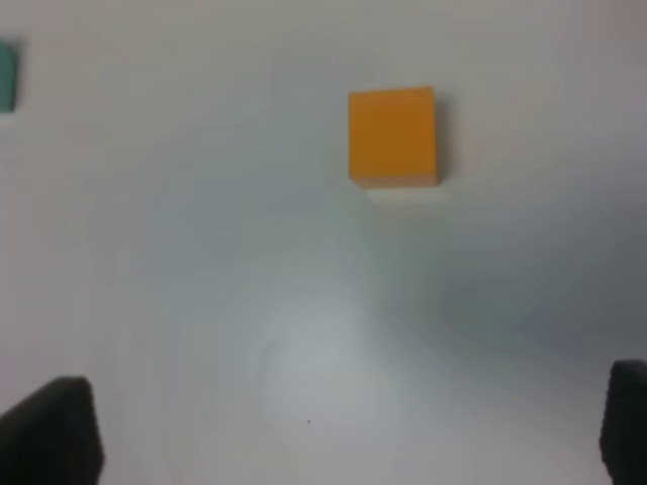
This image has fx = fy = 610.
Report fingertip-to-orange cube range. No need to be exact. 0.19 m
